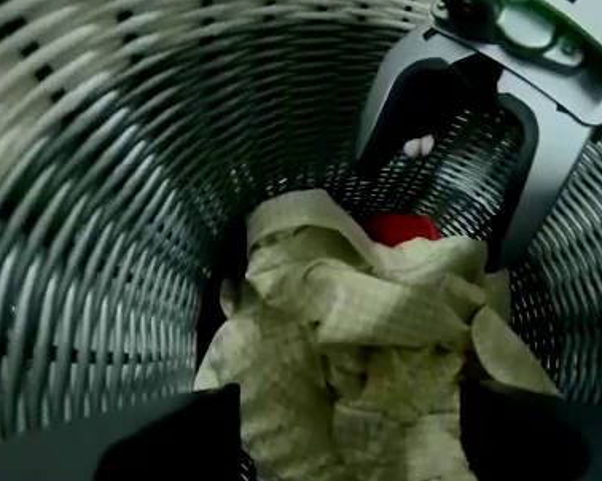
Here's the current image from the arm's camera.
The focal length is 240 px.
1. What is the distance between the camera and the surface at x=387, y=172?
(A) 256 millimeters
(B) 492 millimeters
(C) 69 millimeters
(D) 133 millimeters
A
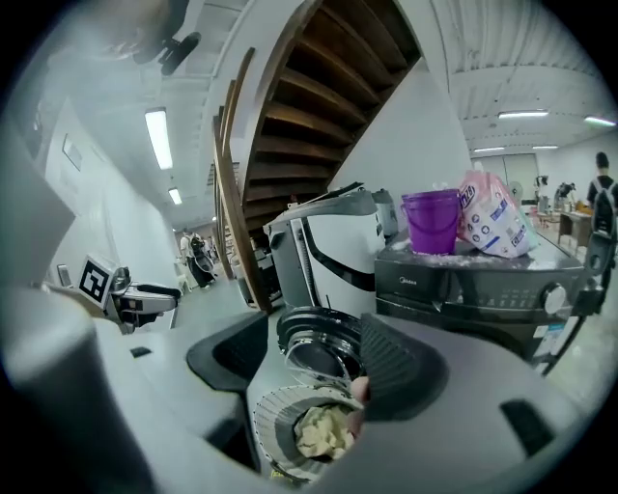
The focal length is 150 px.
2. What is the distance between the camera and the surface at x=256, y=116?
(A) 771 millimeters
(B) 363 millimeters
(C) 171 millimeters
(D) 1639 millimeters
A
